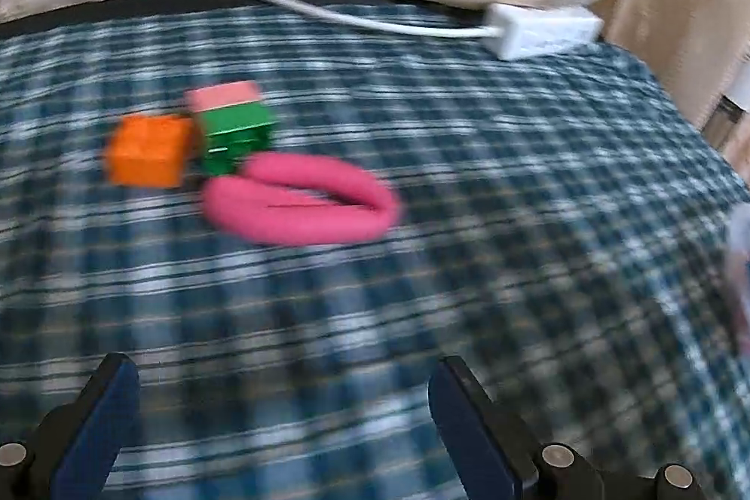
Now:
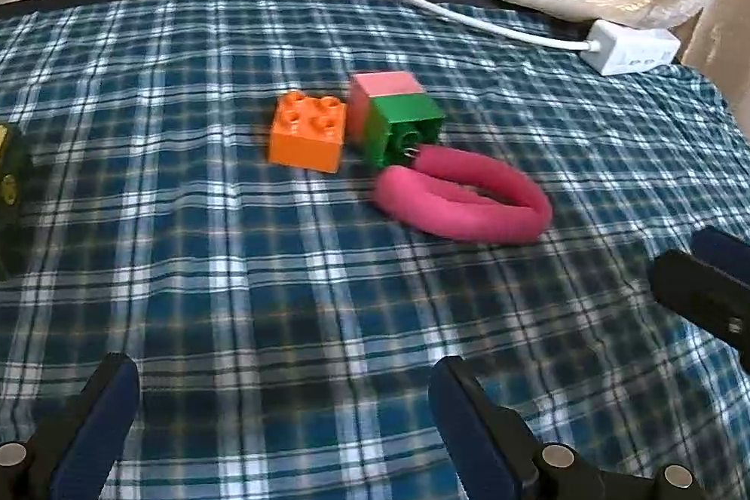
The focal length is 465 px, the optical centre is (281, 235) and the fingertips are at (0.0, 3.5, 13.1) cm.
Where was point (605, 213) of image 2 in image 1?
[480, 202]
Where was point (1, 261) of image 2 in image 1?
out of view
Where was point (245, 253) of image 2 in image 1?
[83, 270]
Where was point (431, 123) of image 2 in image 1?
[263, 130]
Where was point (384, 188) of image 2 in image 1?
[209, 200]
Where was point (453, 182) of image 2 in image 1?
[286, 187]
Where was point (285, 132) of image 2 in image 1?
[121, 154]
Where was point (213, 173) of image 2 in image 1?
[61, 198]
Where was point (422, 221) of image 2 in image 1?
[241, 229]
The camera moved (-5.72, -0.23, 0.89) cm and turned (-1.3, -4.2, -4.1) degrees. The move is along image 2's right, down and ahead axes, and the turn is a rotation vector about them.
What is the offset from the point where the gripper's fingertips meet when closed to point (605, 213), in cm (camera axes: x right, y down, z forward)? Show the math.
Match in image 1: (480, 202)
Lens distortion: too large to triangulate
Depth ≈ 21.5 cm
Right of the camera ≈ 18.2 cm
Down from the camera ≈ -1.2 cm
From the fingertips = (right, down, depth) - fingertips = (18.2, -1.2, 21.5) - (0.0, 3.5, 13.1) = (18.2, -4.7, 8.4) cm
Between the fingers? no
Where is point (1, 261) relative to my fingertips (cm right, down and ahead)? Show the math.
Match in image 1: out of view, so can't triangulate
Depth ≈ 15.9 cm
Right of the camera ≈ -11.0 cm
Down from the camera ≈ 1.0 cm
From the fingertips = (right, down, depth) - fingertips = (-11.0, 1.0, 15.9) - (0.0, 3.5, 13.1) = (-11.0, -2.5, 2.8) cm
Between the fingers? no
